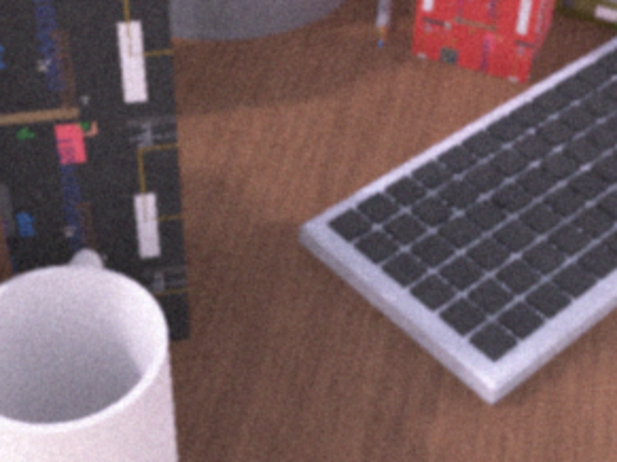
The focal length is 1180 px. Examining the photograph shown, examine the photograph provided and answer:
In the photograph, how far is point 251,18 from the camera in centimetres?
69.9

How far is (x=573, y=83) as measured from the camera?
660 millimetres

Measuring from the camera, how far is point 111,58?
16.75 inches

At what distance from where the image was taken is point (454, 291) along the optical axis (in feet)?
1.796

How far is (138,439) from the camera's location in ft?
1.346

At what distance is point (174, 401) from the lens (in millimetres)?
522
